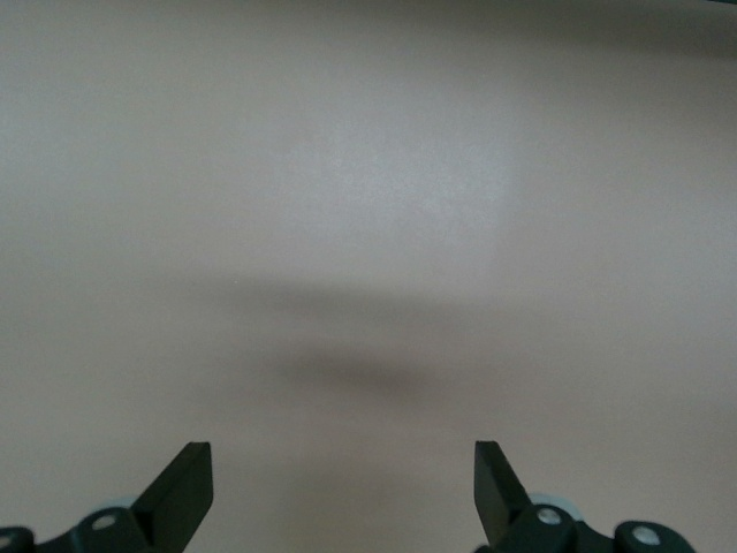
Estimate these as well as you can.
Say the depth of point (463, 67). (Unit: centimeters) A rough figure will do.
Roughly 46 cm.
How much distance separates the camera from point (568, 486) in centimeters? A rough figure will do.
Roughly 52 cm.
What's the depth of point (346, 137) in this frame in centimeters? A rough figure will do.
Roughly 47 cm.
What's the straight distance from point (463, 67) over to point (90, 415) in centimeters? A rough figure will do.
Roughly 56 cm.
I'd like the distance from the camera to point (434, 372). (Unit: centimeters) A rough figure will do.
Roughly 50 cm.
What's the distance from my viewpoint to point (90, 415) in centimeters? A rough figure will do.
Roughly 51 cm.
